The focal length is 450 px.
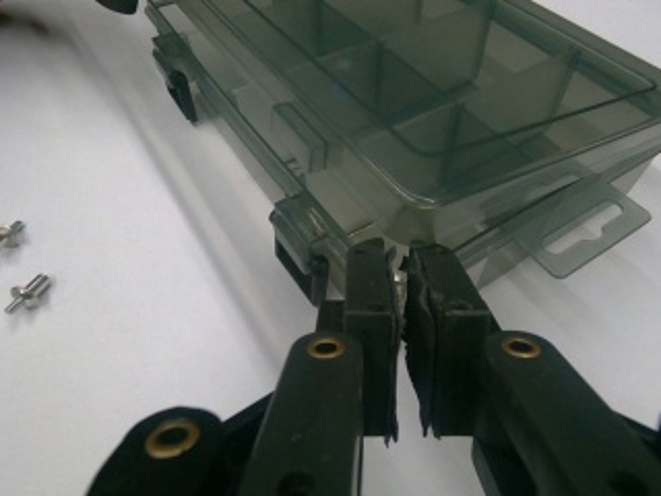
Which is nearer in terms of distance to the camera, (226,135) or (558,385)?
(558,385)

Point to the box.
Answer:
(459, 102)

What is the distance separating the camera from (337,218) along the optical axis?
0.108 m

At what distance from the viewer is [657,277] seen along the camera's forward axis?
158 millimetres

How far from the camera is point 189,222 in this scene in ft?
0.593

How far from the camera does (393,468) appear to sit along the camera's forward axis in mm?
124

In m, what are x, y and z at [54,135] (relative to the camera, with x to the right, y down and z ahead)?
(-0.128, -0.052, 0.215)

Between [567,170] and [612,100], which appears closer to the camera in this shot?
[567,170]

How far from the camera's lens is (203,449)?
0.055 metres

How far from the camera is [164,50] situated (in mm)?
196

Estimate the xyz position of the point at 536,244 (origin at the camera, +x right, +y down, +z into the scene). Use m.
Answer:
(0.052, -0.001, 0.111)

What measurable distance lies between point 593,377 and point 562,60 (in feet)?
0.396

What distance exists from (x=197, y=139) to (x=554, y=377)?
0.620ft

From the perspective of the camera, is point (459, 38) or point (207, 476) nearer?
point (207, 476)

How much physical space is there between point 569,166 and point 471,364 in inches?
2.49

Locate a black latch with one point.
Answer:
(288,263)

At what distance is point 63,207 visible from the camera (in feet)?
0.614

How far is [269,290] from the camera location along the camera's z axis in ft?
0.526
